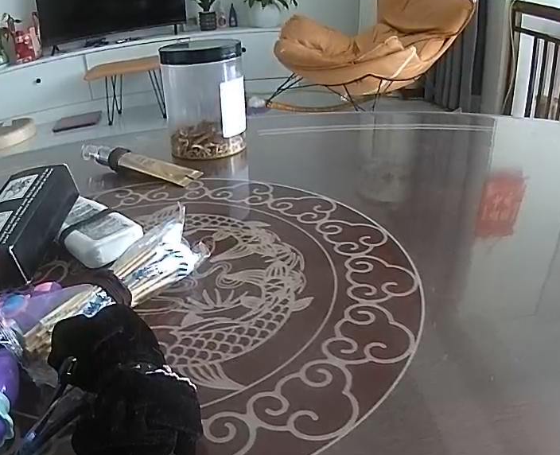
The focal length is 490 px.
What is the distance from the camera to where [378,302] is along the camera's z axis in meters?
0.283

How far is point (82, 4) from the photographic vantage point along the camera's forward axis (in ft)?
8.409

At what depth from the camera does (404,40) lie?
2.034 m

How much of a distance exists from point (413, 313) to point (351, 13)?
2.943m

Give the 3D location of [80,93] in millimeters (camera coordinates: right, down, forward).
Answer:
(-1135, -831, 2652)

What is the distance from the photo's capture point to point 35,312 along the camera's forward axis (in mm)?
234

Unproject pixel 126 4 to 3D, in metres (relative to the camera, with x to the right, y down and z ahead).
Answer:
(-0.863, -1.370, 2.619)

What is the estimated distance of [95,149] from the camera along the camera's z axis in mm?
485

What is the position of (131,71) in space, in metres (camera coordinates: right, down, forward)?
(-0.744, -0.840, 2.391)

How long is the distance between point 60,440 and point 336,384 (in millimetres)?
134

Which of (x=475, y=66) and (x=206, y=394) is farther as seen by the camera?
(x=475, y=66)

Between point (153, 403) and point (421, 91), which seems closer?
point (153, 403)

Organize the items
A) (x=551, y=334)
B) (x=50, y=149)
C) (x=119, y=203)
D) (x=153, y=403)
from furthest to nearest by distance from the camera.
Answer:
1. (x=50, y=149)
2. (x=119, y=203)
3. (x=551, y=334)
4. (x=153, y=403)

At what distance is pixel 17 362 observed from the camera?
8.34 inches

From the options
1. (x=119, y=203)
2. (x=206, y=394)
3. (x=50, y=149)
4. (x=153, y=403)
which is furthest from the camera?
(x=50, y=149)

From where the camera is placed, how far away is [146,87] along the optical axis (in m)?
2.654

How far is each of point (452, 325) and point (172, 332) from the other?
158 mm

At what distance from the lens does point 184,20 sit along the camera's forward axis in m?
2.723

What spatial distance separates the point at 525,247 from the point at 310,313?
18.9 cm

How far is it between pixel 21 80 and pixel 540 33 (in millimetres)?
2779

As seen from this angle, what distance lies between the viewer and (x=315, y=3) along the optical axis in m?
2.789

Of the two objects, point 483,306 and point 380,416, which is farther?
point 483,306

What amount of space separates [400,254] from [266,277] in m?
0.095
